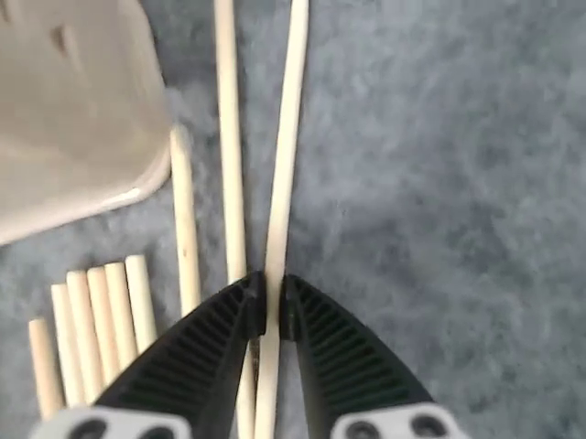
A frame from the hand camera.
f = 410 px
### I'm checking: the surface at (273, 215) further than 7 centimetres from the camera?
yes

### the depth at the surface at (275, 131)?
roughly 14.0 centimetres

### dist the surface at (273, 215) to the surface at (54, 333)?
roughly 8.8 centimetres

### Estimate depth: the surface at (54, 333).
roughly 14.5 centimetres

